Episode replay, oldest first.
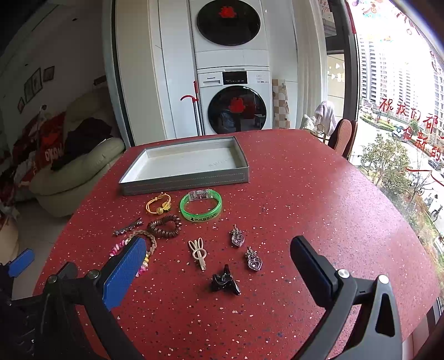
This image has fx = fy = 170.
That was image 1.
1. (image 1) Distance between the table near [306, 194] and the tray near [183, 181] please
approx 248 millimetres
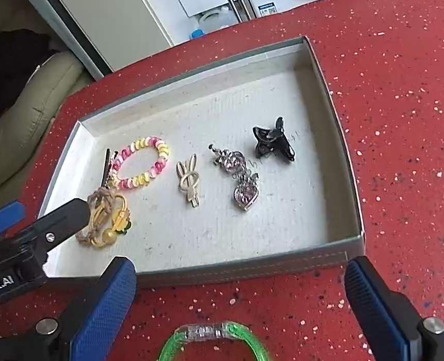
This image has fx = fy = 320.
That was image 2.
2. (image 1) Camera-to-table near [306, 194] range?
304 millimetres.
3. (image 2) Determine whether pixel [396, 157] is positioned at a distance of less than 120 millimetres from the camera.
No.
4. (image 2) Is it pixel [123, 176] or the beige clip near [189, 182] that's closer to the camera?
It looks like the beige clip near [189, 182] is nearer.
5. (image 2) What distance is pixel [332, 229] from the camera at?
Roughly 193 millimetres.
